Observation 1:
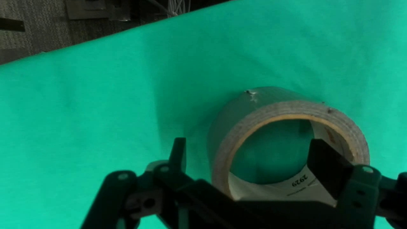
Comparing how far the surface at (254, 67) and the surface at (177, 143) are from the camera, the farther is the surface at (254, 67).
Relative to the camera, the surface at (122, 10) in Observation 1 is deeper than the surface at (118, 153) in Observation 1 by 0.86 meters.
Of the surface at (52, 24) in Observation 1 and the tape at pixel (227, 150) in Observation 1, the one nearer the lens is the tape at pixel (227, 150) in Observation 1.
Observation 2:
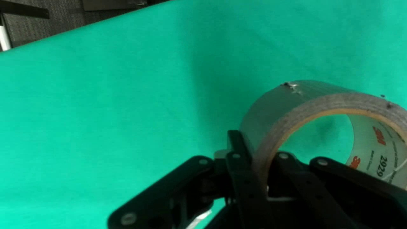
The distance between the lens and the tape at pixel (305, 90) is 0.13 meters.
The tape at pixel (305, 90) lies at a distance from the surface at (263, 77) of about 0.10 meters.
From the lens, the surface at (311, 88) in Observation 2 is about 0.13 meters away.
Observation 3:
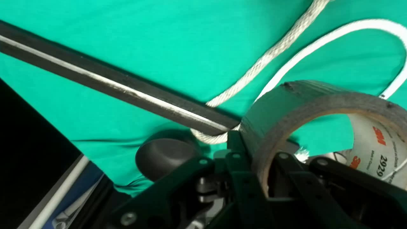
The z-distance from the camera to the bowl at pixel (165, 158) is 0.62 meters.
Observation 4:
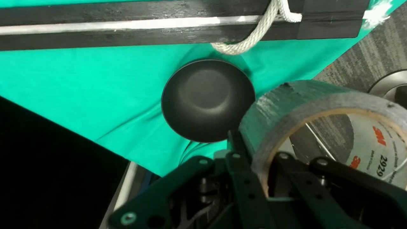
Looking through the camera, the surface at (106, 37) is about 0.39 meters away.
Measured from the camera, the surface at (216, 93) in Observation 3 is 0.48 meters away.
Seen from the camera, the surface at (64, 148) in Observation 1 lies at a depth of 0.19 meters.
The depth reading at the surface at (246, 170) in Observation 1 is 0.20 meters.
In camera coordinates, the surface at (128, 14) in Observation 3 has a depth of 0.41 meters.
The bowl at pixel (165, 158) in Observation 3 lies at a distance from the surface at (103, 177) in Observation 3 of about 0.55 meters.
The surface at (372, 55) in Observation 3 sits 0.40 meters from the camera.
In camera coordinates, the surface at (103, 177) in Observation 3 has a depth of 1.02 meters.
